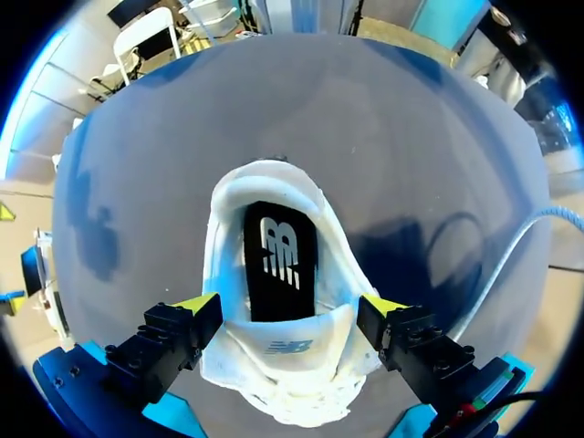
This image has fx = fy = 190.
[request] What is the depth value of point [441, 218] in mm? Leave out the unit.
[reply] 180
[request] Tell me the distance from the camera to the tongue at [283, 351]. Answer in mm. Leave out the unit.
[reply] 94
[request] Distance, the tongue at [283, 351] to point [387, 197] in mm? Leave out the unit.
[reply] 175
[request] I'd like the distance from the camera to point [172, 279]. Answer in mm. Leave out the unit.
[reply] 203
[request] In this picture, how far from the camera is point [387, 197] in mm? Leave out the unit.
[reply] 187
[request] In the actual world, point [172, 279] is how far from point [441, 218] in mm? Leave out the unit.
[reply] 340
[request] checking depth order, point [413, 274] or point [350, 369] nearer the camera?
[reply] point [350, 369]
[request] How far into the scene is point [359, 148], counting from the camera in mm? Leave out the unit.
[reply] 190
